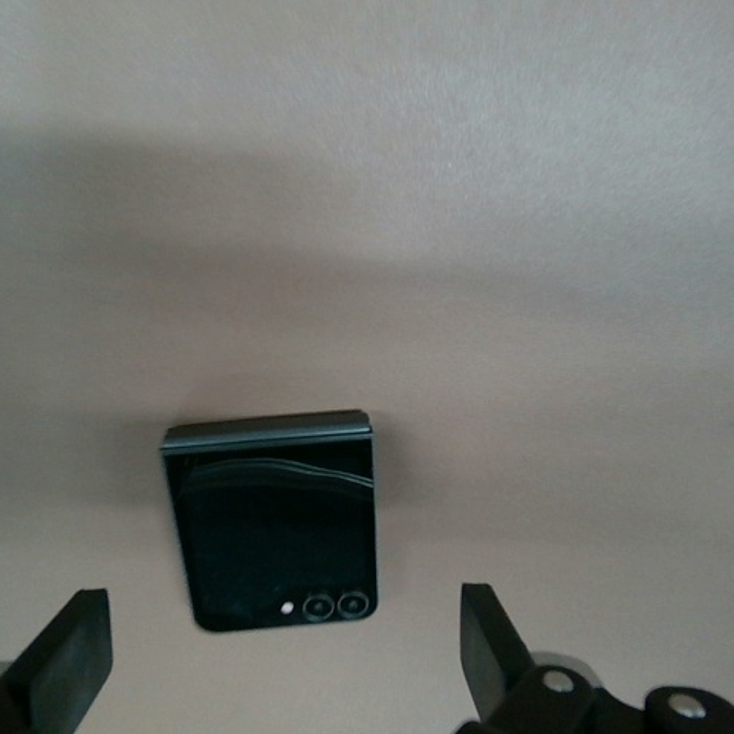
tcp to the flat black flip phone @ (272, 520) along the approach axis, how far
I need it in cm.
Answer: 4.9
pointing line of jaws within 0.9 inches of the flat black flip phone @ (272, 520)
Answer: Yes.
